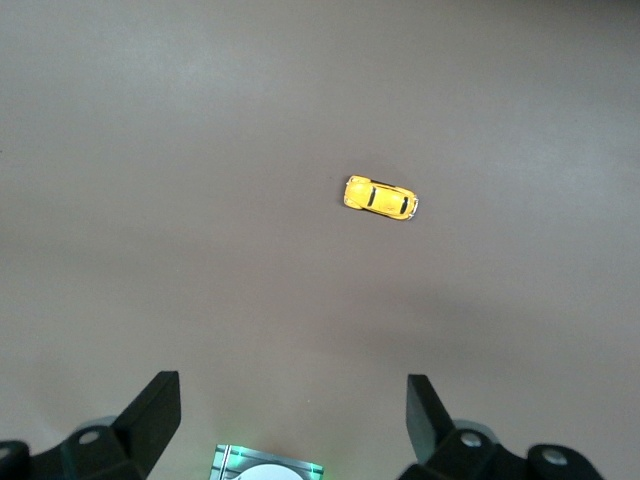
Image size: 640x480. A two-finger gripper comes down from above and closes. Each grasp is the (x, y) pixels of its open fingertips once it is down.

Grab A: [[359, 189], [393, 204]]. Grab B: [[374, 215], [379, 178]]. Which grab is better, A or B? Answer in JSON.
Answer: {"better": "B", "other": "too_narrow"}

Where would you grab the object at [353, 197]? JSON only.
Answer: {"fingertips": [[374, 217], [387, 177]]}

